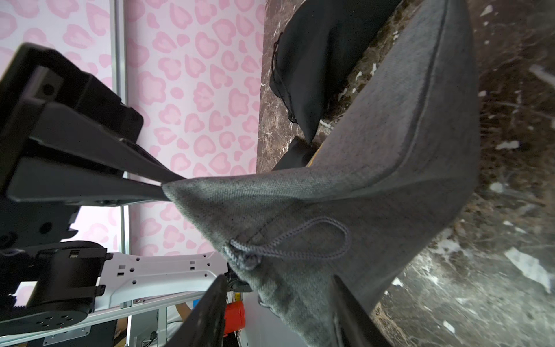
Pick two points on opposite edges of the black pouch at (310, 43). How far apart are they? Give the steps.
Actual span ≈ 11.6 cm
Opposite edges: (285, 27), (351, 69)
Span in the image = √((351 − 285)² + (69 − 27)²) = 78 px
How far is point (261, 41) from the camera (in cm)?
69.0
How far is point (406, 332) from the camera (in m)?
0.21
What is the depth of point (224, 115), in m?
0.68
